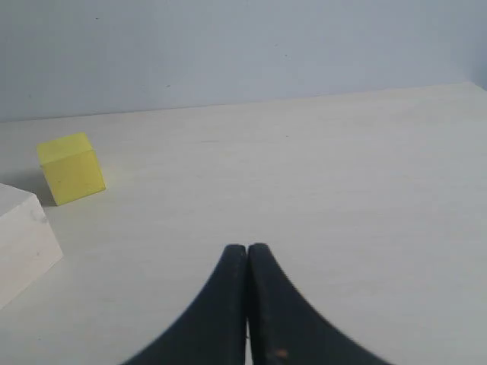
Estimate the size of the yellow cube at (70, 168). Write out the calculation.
Actual size ~ 8.0 cm
Endpoints: (60, 138), (81, 197)
Size in pixels = sqrt((81 - 60)**2 + (197 - 138)**2) = 63 px
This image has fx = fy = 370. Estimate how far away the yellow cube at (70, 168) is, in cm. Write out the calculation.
Distance = focal length * actual size / size in pixels = 370 * 8.0 / 63 = 47.0 cm
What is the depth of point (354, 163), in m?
0.498
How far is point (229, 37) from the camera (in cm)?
62.9
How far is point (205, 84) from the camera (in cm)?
67.3
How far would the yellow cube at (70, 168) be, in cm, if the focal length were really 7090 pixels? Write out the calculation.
Distance = focal length * actual size / size in pixels = 7090 * 8.0 / 63 = 900.3 cm
